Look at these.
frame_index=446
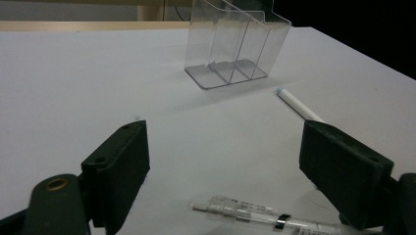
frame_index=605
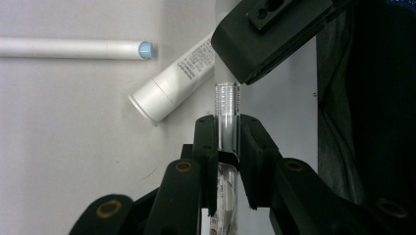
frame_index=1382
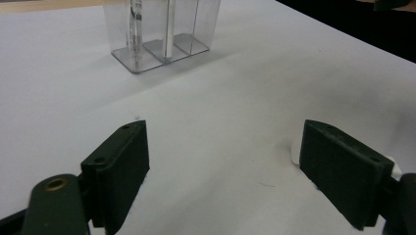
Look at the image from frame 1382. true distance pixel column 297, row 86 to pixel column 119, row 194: 27.4 centimeters
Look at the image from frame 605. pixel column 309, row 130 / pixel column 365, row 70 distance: 6.4 centimeters
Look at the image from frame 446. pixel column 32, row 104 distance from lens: 20.7 centimeters
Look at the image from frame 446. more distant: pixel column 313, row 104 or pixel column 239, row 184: Pixel column 313, row 104
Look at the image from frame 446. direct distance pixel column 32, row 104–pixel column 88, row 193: 20.0 centimeters
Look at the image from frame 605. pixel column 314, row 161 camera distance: 15.4 centimeters
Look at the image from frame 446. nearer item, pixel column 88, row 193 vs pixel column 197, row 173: Pixel column 88, row 193
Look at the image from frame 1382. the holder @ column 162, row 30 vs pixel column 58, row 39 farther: Pixel column 58, row 39
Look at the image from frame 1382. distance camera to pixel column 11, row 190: 13.7 centimeters
